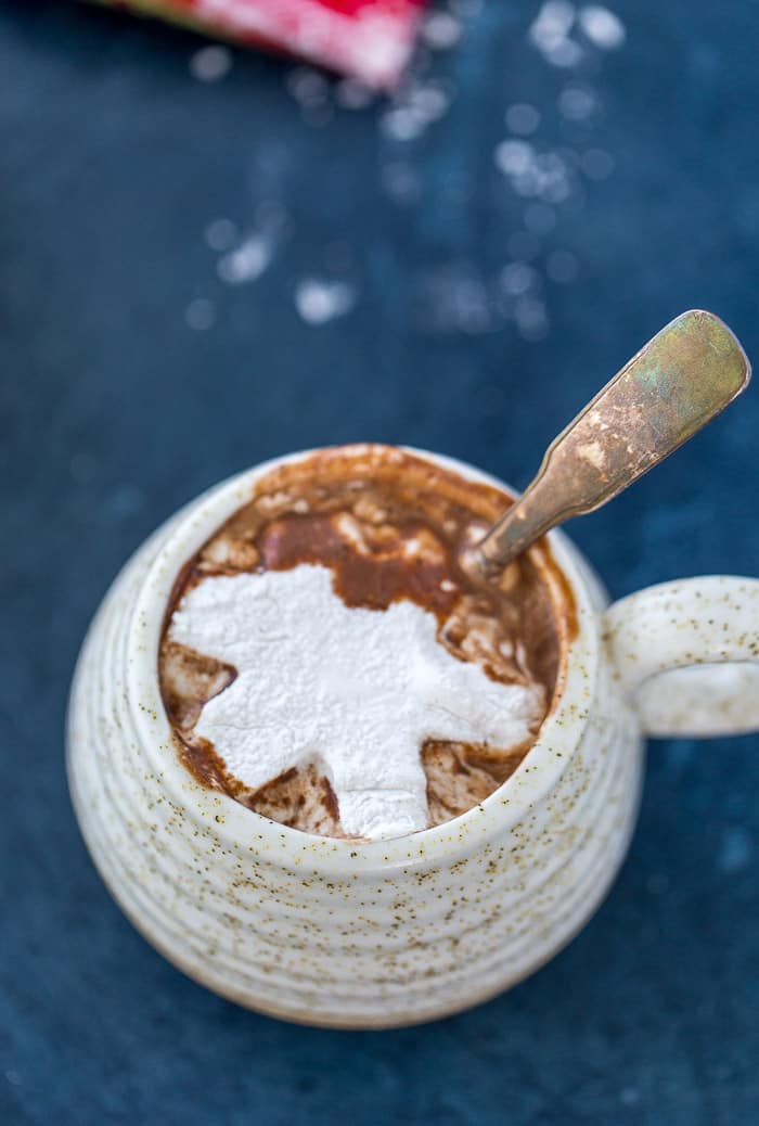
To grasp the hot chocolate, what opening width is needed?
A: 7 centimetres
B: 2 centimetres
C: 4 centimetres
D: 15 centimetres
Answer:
A
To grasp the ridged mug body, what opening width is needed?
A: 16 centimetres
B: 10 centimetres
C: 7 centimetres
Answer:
B
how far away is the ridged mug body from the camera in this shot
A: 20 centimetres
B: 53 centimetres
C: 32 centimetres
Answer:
C
